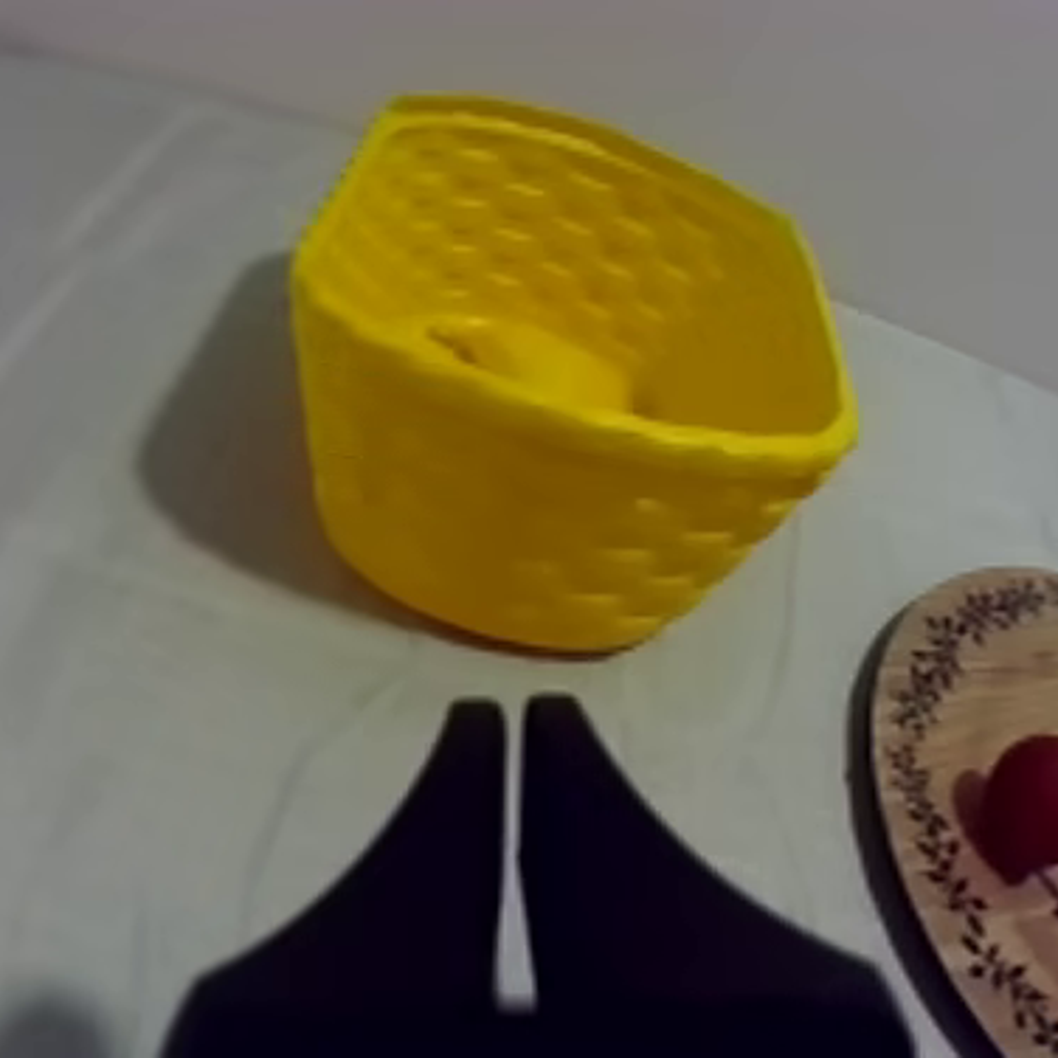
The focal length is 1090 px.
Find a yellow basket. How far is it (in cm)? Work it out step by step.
Location: (547, 516)
Opposite edges: (296, 259), (789, 505)
Size in the image = √((789 - 296)² + (505 - 259)²) = 551 px
Physical size ≈ 17.9 cm
Distance from the camera = focal length × physical size / size in the image = 1090 × 17.9 / 551 = 35.4 cm
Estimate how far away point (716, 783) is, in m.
0.38
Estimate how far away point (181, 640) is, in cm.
35.1
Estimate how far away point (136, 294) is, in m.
0.50
